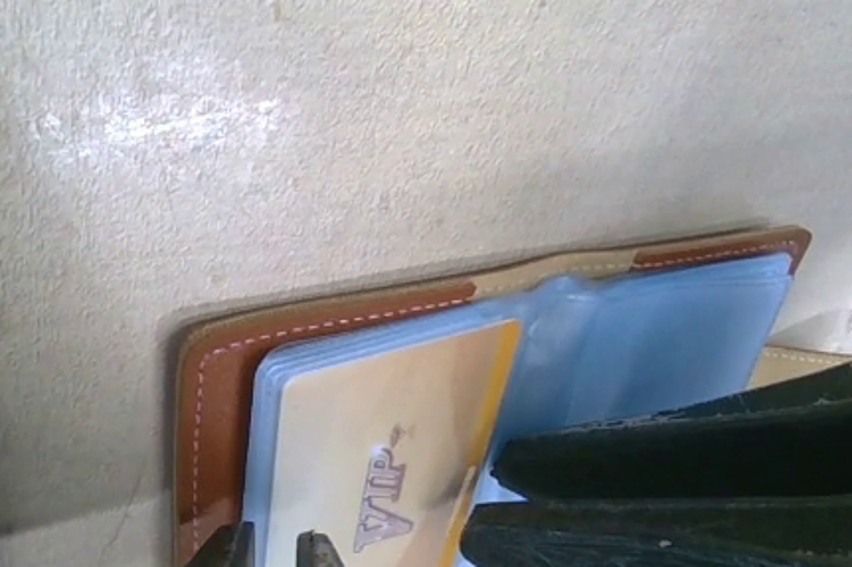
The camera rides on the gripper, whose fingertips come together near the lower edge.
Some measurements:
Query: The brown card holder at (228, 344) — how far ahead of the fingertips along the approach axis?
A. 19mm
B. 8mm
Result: A. 19mm
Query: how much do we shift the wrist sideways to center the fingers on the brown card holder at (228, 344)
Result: 7mm left.
